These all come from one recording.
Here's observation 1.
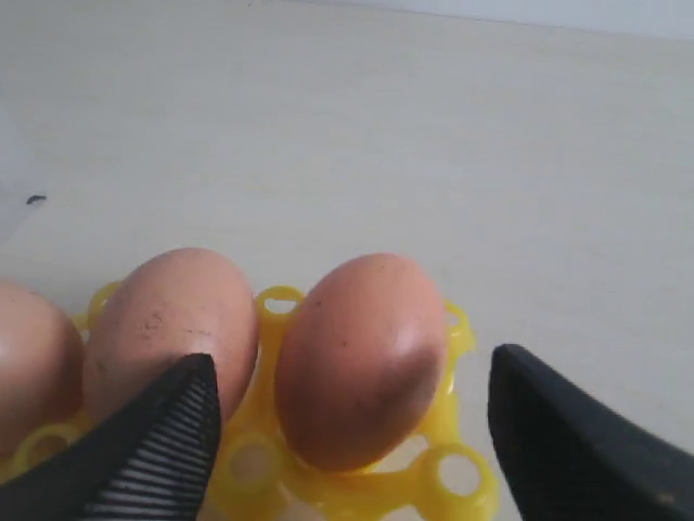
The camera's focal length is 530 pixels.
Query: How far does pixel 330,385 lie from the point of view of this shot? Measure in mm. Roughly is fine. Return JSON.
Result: {"estimate_mm": 121}
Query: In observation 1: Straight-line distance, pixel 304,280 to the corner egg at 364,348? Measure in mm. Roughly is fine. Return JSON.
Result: {"estimate_mm": 104}
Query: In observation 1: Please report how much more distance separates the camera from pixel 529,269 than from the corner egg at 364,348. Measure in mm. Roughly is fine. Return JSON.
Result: {"estimate_mm": 105}
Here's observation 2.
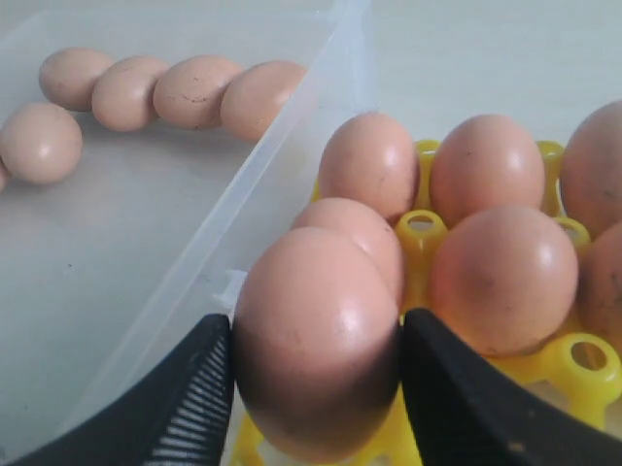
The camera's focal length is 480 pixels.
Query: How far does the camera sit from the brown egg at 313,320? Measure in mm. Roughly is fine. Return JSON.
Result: {"estimate_mm": 99}
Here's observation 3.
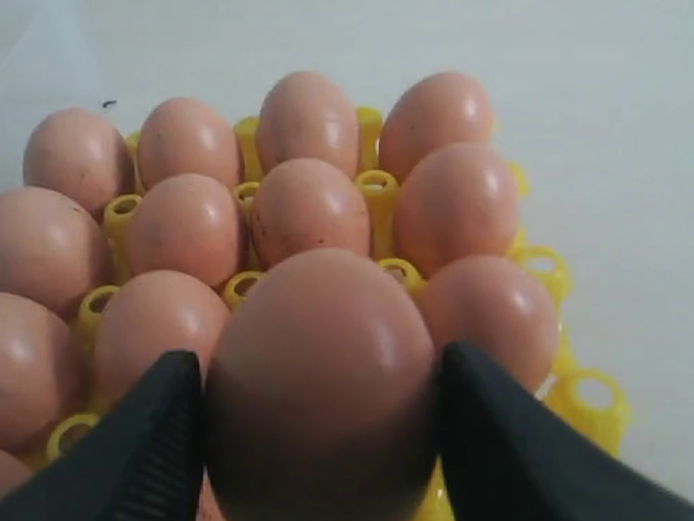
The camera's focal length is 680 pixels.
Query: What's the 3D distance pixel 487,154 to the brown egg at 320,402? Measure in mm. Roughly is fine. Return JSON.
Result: {"estimate_mm": 150}
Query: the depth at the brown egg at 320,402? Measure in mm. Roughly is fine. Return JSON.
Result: {"estimate_mm": 104}
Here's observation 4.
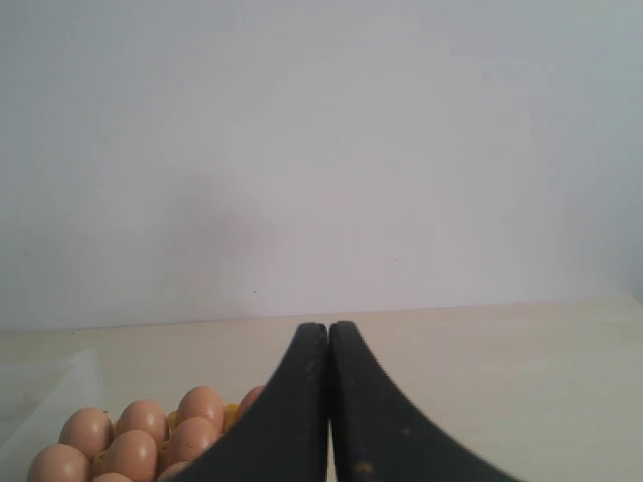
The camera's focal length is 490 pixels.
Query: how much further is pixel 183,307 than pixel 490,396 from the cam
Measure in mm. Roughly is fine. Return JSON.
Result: {"estimate_mm": 212}
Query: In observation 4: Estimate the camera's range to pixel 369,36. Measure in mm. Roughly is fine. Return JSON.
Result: {"estimate_mm": 617}
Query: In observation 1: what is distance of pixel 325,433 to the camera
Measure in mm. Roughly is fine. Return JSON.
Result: {"estimate_mm": 122}
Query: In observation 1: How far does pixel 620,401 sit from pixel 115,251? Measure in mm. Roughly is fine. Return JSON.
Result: {"estimate_mm": 207}
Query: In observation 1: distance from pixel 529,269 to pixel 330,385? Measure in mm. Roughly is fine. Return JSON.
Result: {"estimate_mm": 135}
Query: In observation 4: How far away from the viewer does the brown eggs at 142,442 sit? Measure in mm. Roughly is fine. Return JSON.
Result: {"estimate_mm": 365}
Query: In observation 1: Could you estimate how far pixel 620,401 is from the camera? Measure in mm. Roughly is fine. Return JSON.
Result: {"estimate_mm": 188}
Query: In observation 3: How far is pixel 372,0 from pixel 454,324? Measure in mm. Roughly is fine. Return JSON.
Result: {"estimate_mm": 322}
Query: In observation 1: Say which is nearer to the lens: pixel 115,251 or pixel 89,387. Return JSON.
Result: {"estimate": "pixel 89,387"}
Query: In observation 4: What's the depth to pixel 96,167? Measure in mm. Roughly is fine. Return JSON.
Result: {"estimate_mm": 665}
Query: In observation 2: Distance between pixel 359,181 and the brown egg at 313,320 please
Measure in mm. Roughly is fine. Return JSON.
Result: {"estimate_mm": 89}
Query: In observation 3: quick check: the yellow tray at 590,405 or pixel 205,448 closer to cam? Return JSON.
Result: {"estimate": "pixel 205,448"}
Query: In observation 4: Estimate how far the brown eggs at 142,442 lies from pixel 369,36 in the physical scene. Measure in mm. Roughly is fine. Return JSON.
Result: {"estimate_mm": 503}
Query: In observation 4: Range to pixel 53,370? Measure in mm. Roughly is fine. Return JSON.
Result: {"estimate_mm": 507}
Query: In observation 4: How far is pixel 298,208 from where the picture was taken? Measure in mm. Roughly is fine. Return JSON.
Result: {"estimate_mm": 686}
